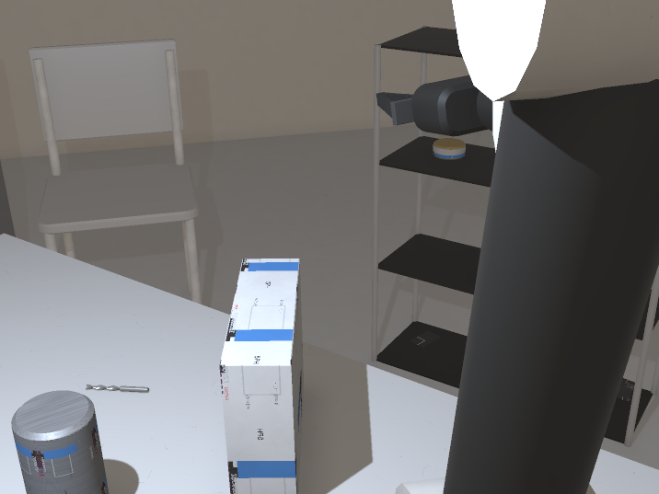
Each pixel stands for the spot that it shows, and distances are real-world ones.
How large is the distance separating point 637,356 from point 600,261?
7.428 ft

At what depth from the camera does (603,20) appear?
11.27 inches

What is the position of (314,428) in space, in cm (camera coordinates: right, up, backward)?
(-1.5, -18.5, -85.4)

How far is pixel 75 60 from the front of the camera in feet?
8.097

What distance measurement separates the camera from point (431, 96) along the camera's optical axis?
0.580 meters

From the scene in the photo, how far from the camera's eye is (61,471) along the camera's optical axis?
67.1cm

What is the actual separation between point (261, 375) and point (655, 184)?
403 millimetres

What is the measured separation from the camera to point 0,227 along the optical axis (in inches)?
95.22

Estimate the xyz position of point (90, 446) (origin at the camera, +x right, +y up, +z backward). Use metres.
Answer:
(-0.196, -0.164, -0.685)

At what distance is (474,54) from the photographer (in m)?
0.352

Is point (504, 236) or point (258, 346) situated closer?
point (504, 236)

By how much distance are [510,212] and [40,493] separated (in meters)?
0.488

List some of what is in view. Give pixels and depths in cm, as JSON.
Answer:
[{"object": "box", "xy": [264, 387], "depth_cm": 68.5}, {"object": "can", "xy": [63, 463], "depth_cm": 66.9}]

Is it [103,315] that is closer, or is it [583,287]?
[583,287]

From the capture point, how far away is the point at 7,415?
879 millimetres

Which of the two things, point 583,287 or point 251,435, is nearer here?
point 583,287

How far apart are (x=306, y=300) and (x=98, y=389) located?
1889 millimetres

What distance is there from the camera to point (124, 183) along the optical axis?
8.268ft
